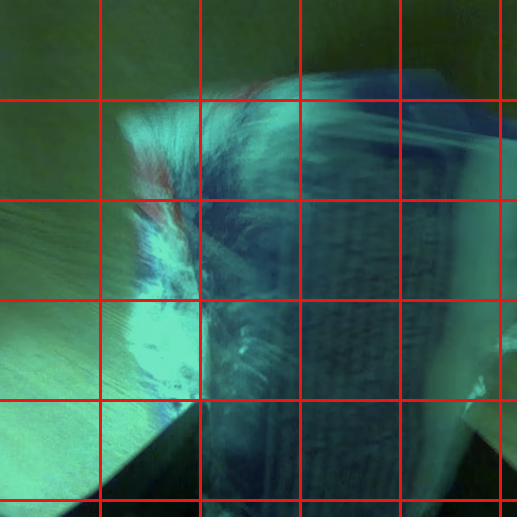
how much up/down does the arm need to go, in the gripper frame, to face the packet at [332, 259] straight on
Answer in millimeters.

Offset is 36 mm up.

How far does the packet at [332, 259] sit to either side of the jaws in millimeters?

About 4 mm to the right, I think.

